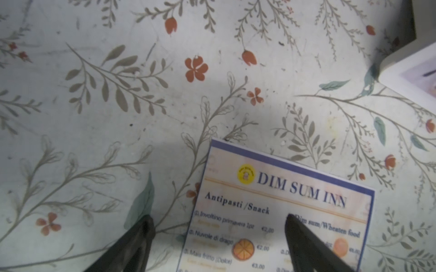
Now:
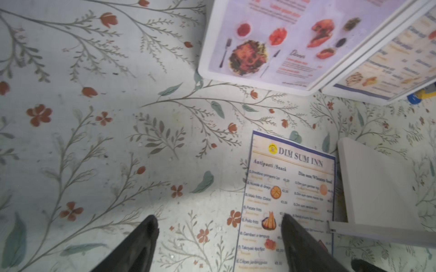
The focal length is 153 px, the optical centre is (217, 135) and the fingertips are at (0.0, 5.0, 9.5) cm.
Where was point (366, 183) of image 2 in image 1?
out of view
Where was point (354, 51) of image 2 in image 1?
out of view
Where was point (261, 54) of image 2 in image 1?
out of view
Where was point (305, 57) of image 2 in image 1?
out of view
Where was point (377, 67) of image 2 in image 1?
out of view
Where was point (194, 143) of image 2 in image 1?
[340, 165]
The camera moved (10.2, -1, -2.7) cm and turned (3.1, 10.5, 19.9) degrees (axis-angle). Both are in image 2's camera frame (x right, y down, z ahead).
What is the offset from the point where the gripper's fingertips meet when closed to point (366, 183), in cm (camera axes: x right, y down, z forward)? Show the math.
Match in image 1: out of view, so can't triangulate
Depth by eye: about 22.3 cm
Right of the camera: about 21.8 cm
Down from the camera: about 6.6 cm
From the fingertips = (right, down, depth) - fingertips = (21.8, 6.6, 22.3) - (0.0, 5.0, 9.5) = (21.8, 1.6, 12.8) cm
Between the fingers? no
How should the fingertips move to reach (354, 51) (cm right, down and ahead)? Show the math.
Match in image 1: out of view, so can't triangulate
Depth by eye: about 15.5 cm
Right of the camera: about 13.9 cm
Down from the camera: about -8.0 cm
From the fingertips = (right, down, depth) - fingertips = (13.9, -8.0, 15.5) - (0.0, 5.0, 9.5) = (13.9, -13.0, 6.0) cm
Between the fingers? no
